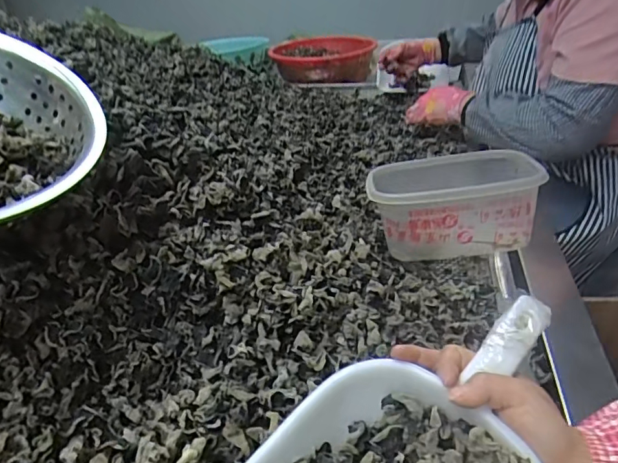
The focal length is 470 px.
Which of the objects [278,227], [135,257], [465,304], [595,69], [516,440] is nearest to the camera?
[516,440]

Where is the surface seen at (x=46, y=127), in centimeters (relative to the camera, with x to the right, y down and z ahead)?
(-25.9, -10.3, 46.6)

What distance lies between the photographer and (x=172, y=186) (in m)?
0.480

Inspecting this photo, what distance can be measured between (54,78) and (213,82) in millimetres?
678

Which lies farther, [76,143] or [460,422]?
[76,143]

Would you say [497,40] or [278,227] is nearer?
[278,227]

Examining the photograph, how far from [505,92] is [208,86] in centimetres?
65.2

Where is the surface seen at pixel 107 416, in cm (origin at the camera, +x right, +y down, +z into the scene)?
(-16.1, 14.7, 37.7)

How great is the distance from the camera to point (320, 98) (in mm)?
1213

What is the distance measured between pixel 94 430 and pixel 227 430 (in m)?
0.098

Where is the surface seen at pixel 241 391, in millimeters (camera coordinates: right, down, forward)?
(-58, 138, 406)

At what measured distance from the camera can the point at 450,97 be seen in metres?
0.867

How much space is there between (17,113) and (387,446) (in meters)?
0.462

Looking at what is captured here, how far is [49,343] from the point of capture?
1.269ft

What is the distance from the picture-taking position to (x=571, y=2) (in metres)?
0.662

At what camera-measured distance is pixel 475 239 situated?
0.565 meters

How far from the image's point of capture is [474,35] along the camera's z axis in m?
1.086

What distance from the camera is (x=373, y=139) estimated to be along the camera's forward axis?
3.294ft

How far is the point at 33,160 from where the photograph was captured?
1.383 feet

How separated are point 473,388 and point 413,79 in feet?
3.456

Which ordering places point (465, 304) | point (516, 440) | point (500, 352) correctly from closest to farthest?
point (516, 440) → point (500, 352) → point (465, 304)

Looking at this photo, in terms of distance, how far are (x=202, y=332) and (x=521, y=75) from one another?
654 mm

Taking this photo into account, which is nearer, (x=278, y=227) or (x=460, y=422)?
(x=460, y=422)
